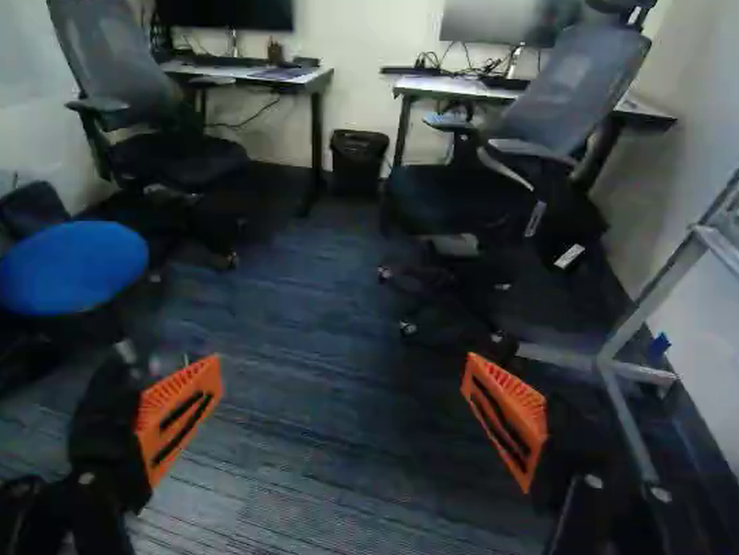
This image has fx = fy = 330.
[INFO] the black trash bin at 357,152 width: 0.32 m.
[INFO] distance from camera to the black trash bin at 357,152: 2.07 m.
